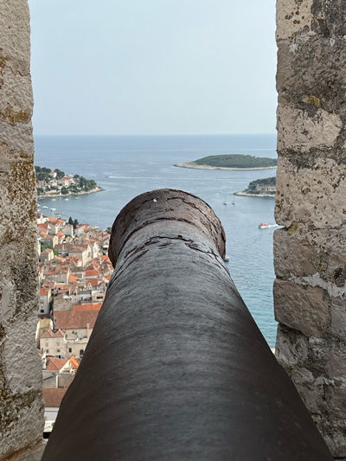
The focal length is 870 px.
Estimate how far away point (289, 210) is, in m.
4.10
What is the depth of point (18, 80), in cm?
399.0
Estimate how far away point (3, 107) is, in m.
3.98
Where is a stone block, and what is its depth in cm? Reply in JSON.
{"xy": [302, 308], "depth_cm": 411.1}
